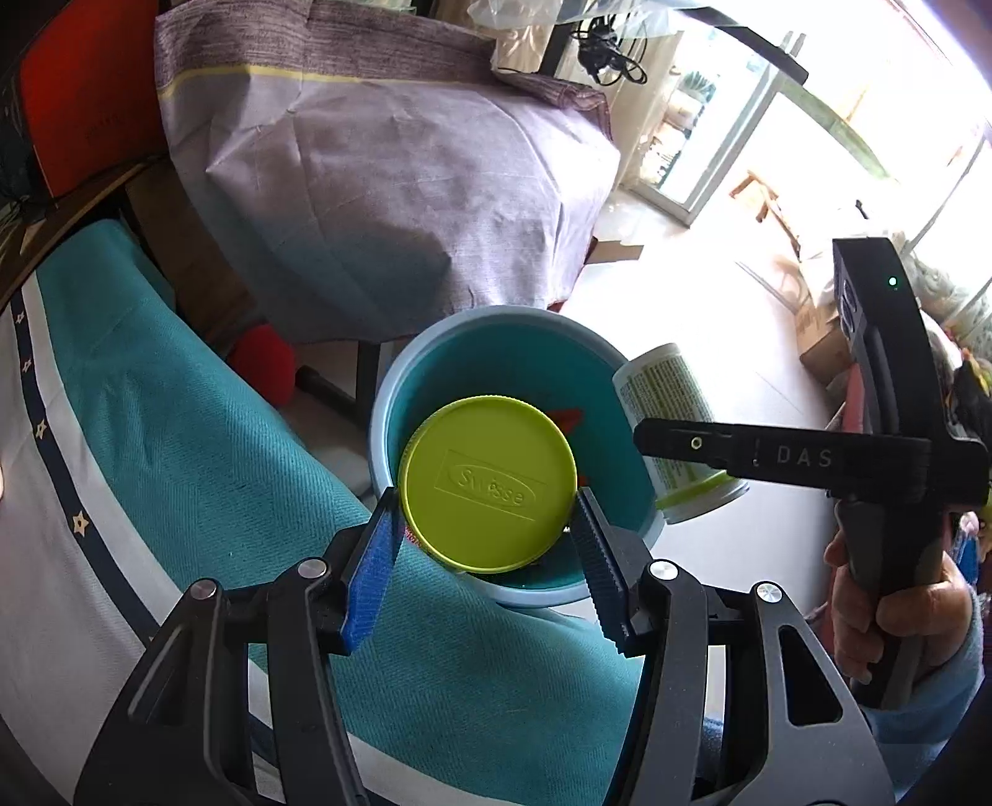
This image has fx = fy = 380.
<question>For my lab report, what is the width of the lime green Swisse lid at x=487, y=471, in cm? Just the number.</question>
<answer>5.3</answer>
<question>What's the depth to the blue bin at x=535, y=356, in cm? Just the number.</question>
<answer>35.5</answer>
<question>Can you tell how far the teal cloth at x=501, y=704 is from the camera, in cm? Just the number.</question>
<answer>14.0</answer>
